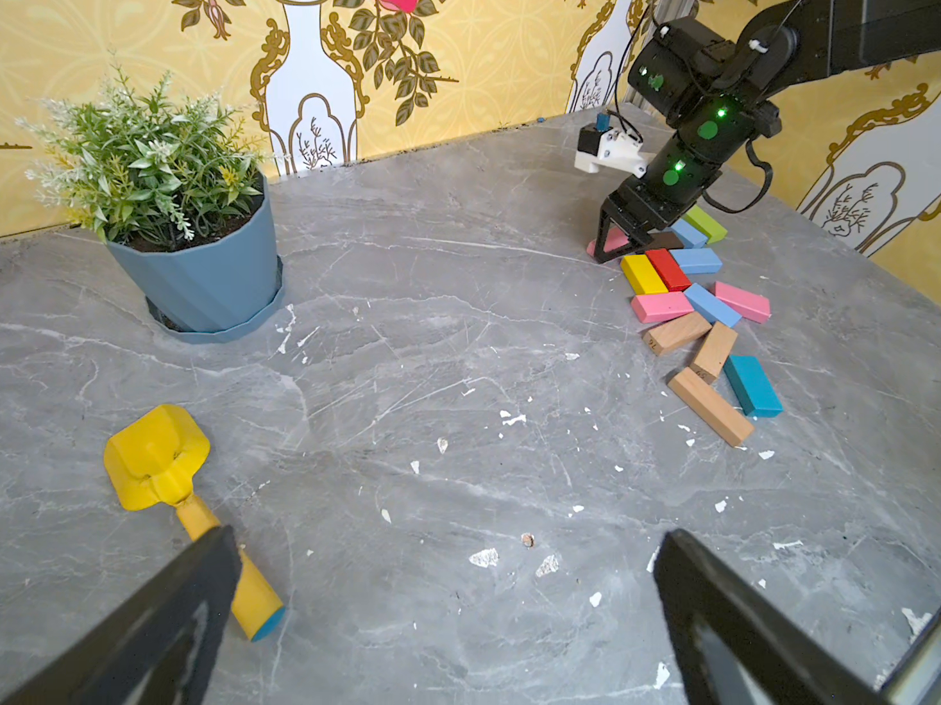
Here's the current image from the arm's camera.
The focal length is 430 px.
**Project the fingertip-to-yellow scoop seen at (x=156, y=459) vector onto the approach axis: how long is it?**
18.0 centimetres

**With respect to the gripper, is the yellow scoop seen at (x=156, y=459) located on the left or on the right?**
left

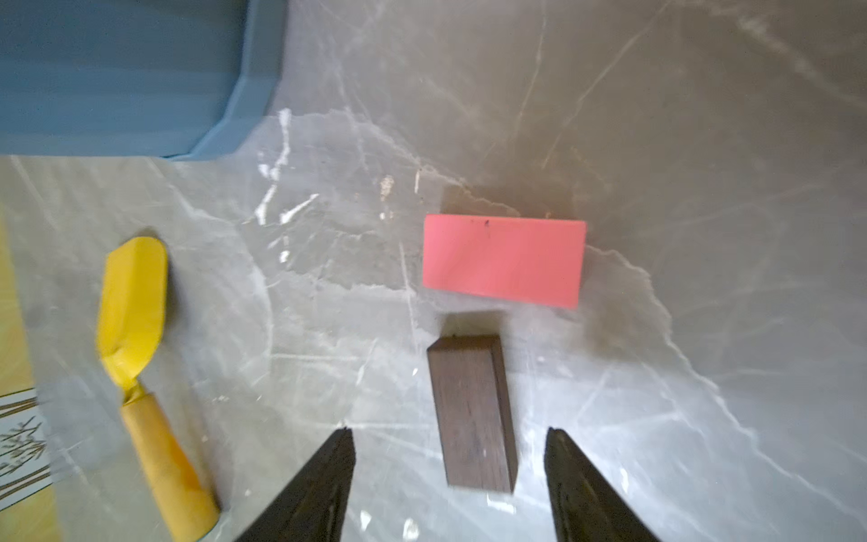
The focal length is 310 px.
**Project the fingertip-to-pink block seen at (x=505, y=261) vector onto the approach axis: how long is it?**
4.0 centimetres

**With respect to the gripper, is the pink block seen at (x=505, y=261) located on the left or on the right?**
right

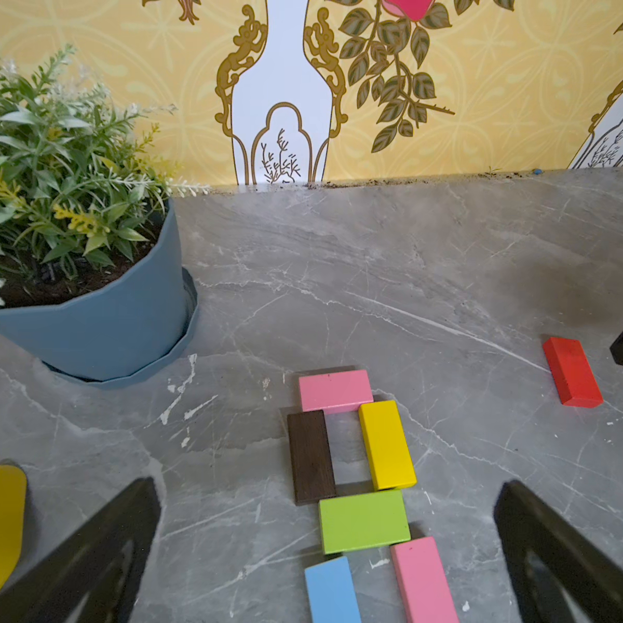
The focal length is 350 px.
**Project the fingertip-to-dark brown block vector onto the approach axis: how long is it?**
12.1 centimetres

